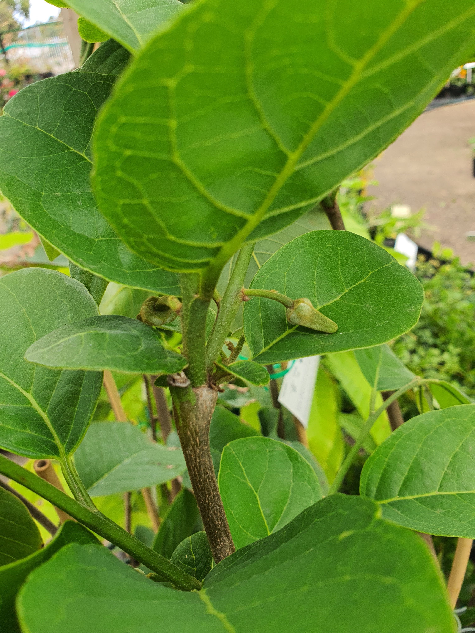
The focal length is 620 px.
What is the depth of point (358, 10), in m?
0.136
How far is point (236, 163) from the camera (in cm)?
15.5
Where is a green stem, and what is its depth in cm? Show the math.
Location: (228, 306)
Opposite edges: (208, 369), (250, 244)
Size in pixels = √((250 - 208)² + (369 - 244)²) = 132 px
Physical size ≈ 4.4 cm
Distance = focal length · physical size / size in pixels = 620 · 4.4 / 132 = 20.7 cm
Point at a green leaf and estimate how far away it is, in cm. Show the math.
Location: (334, 293)
Opposite edges: (244, 315), (416, 280)
Size in pixels = √((416 - 244)² + (315 - 280)²) = 176 px
Physical size ≈ 6.8 cm
Distance = focal length · physical size / size in pixels = 620 · 6.8 / 176 = 24.0 cm
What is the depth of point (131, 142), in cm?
14.9
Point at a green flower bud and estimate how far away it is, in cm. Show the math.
Location: (309, 317)
Opposite edges: (287, 307), (336, 330)
Size in pixels = √((336 - 287)² + (330 - 307)²) = 54 px
Physical size ≈ 2.0 cm
Distance = focal length · physical size / size in pixels = 620 · 2.0 / 54 = 23.0 cm
